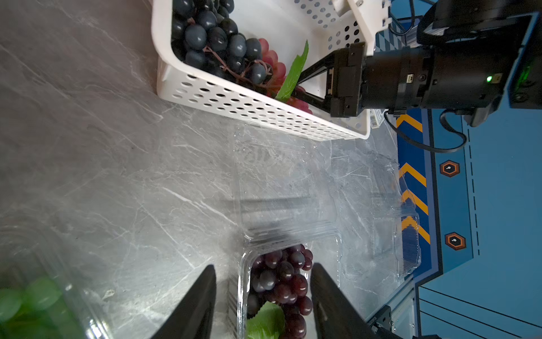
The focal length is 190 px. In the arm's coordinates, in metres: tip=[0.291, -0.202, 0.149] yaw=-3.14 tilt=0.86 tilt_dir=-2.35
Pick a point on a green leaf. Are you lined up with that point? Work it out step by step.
Green leaf: pixel (290, 82)
Spot straight below the gripper: (184, 229)
Gap right in the picture ≈ 0.089 m
Gap up in the picture ≈ 0.151 m
Picture right, in the arm's axes = (cos(yaw), sin(yaw)) = (cos(-3.14), sin(-3.14)) = (-1.000, -0.002)
Picture up, in the arm's axes = (-sin(yaw), cos(yaw)) = (0.002, -1.000)
Move = gap right · picture right + gap up · picture up = 0.089 · (-1.000, -0.002) + 0.151 · (0.002, -1.000) = (-0.089, -0.151) m
Target = tip + move = (0.291, -0.202) + (-0.089, -0.151) = (0.202, -0.353) m
Distance to move = √((-0.089)² + (-0.151)²) = 0.175 m
Lined up (within 0.02 m)? 0.175 ≥ 0.02, so no
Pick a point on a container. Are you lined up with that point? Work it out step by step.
Container: pixel (55, 312)
Spot straight below the gripper: (184, 229)
Gap right in the picture ≈ -0.089 m
Gap up in the picture ≈ -0.044 m
Picture right, in the arm's axes = (cos(yaw), sin(yaw)) = (cos(-3.14), sin(-3.14)) = (-1.000, -0.002)
Picture up, in the arm's axes = (-sin(yaw), cos(yaw)) = (0.002, -1.000)
Move = gap right · picture right + gap up · picture up = -0.089 · (-1.000, -0.002) + (-0.044) · (0.002, -1.000) = (0.089, 0.044) m
Target = tip + move = (0.291, -0.202) + (0.089, 0.044) = (0.380, -0.158) m
Distance to move = √(0.089² + 0.044²) = 0.099 m
Lined up (within 0.02 m)? 0.099 ≥ 0.02, so no
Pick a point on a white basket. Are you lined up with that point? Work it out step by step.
White basket: pixel (286, 21)
Spot straight below the gripper: (184, 229)
Gap right in the picture ≈ 0.145 m
Gap up in the picture ≈ 0.291 m
Picture right, in the arm's axes = (cos(yaw), sin(yaw)) = (cos(-3.14), sin(-3.14)) = (-1.000, -0.002)
Picture up, in the arm's axes = (-sin(yaw), cos(yaw)) = (0.002, -1.000)
Move = gap right · picture right + gap up · picture up = 0.145 · (-1.000, -0.002) + 0.291 · (0.002, -1.000) = (-0.144, -0.291) m
Target = tip + move = (0.291, -0.202) + (-0.144, -0.291) = (0.147, -0.493) m
Distance to move = √((-0.144)² + (-0.291)²) = 0.325 m
Lined up (within 0.02 m)? 0.325 ≥ 0.02, so no
